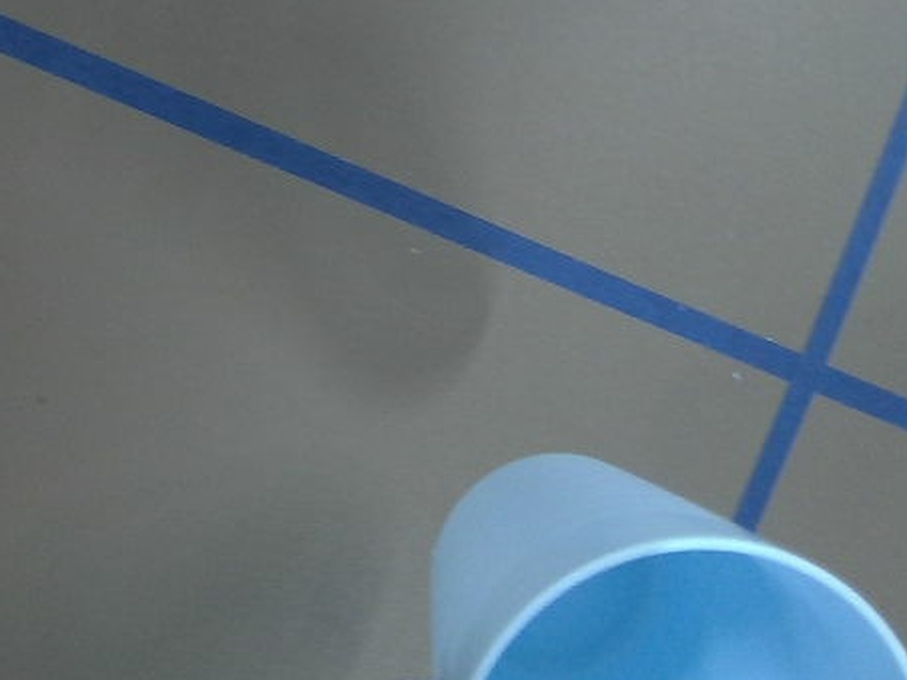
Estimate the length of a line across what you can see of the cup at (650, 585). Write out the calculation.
Real span ~ 7.3 cm
Edges: (434, 585), (845, 585)
Span in pixels = 845 - 434 = 411 px
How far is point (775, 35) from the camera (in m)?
0.30
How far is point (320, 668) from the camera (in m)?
0.29
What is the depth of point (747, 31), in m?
0.30
